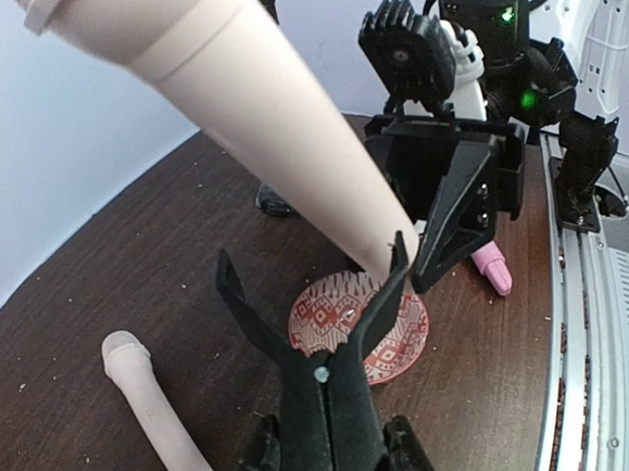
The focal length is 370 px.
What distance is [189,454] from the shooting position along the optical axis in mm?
249

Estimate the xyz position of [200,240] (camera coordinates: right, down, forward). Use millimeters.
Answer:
(-157, 6, 487)

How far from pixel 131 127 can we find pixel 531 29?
679 mm

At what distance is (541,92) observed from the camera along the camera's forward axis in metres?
0.235

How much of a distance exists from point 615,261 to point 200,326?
1.720 ft

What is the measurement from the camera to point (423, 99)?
0.174m

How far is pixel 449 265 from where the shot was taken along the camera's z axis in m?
0.181

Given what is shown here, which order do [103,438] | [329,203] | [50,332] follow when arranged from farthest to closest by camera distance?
[50,332], [103,438], [329,203]

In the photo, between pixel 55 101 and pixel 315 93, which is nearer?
pixel 315 93

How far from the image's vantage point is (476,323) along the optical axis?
34.1 centimetres

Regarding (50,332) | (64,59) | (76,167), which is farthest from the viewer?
(76,167)

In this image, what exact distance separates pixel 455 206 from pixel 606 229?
0.433 metres

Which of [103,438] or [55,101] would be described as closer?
[103,438]

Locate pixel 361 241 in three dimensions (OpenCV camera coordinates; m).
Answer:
(0.018, 0.002, 0.143)

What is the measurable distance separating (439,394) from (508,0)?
316mm

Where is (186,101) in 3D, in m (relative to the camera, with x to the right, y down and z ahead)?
(-0.034, -0.036, 0.090)

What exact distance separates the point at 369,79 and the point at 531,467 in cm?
75.0

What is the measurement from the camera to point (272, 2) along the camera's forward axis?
0.365 m

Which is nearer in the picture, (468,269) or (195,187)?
(468,269)

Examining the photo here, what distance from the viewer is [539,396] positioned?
0.884 ft

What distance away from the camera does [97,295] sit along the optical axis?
42.7 centimetres

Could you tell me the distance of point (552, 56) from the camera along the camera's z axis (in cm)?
23.1

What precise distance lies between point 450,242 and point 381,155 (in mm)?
62
